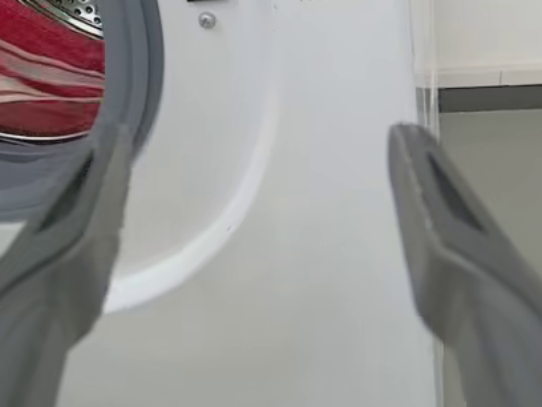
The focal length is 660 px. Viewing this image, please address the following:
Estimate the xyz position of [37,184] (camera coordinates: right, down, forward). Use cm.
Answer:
(-16.0, -1.4, 44.1)

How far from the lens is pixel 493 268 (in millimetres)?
82

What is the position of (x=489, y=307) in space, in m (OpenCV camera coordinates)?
(0.025, 0.012, 0.079)

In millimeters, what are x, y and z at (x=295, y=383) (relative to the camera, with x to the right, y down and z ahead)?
(17, 130, 501)

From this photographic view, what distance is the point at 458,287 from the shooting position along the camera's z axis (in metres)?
0.084

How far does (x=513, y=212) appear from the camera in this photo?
2.749 feet

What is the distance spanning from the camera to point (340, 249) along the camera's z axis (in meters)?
0.394

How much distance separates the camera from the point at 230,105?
36.2 centimetres

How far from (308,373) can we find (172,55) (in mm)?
257

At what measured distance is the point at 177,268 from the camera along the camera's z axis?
1.467 ft

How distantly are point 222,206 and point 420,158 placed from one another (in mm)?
319

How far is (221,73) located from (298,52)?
58 millimetres

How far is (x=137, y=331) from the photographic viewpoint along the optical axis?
496mm

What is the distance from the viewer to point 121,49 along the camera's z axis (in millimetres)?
348

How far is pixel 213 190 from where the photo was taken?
0.409 m

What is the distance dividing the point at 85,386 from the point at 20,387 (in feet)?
1.746

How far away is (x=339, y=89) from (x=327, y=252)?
11.6 cm
